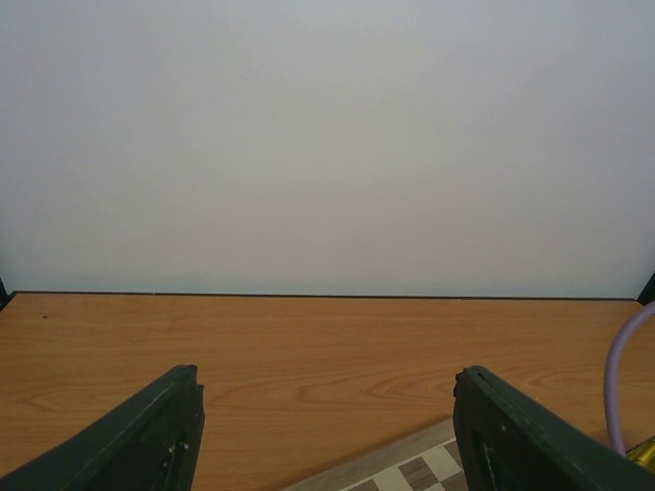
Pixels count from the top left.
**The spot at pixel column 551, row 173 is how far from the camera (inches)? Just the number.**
25.3

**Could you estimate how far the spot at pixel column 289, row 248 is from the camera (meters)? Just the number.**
0.651

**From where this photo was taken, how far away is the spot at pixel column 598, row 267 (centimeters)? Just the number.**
76.1

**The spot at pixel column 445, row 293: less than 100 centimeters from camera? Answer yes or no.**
Yes.

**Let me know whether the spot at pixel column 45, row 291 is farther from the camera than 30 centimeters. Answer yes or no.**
Yes.

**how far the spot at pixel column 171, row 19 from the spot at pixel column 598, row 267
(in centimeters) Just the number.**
82.6

